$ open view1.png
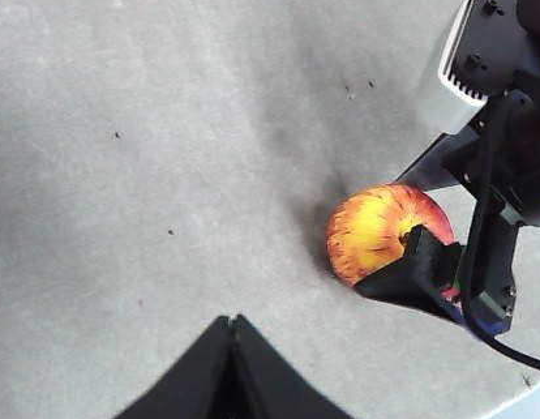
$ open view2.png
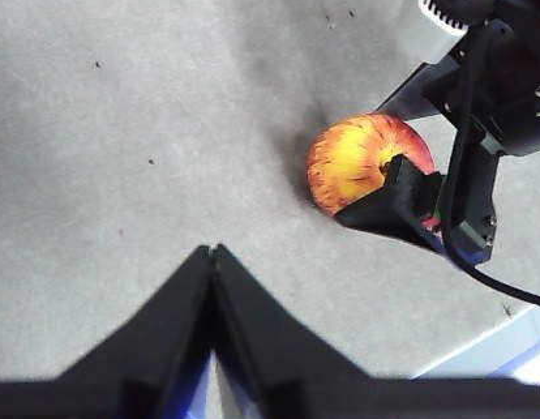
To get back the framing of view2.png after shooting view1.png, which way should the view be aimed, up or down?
Down

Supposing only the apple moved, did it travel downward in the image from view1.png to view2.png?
No

